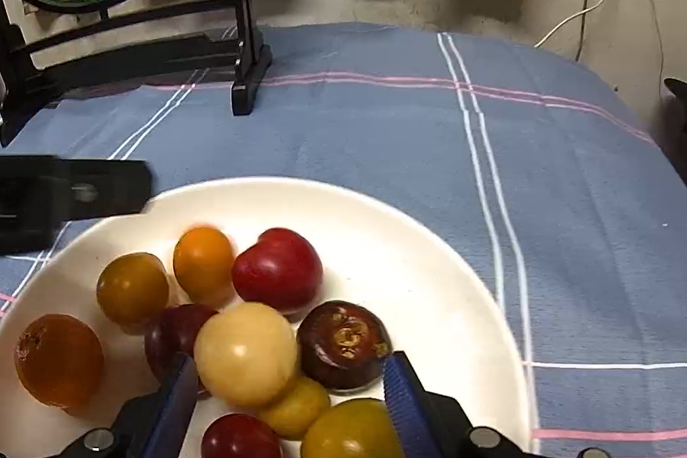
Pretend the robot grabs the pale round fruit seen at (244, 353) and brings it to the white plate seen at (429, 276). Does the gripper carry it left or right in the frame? Right.
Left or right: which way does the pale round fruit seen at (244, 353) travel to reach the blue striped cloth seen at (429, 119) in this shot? Right.
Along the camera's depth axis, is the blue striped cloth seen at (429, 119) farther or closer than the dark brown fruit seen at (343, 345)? Farther.
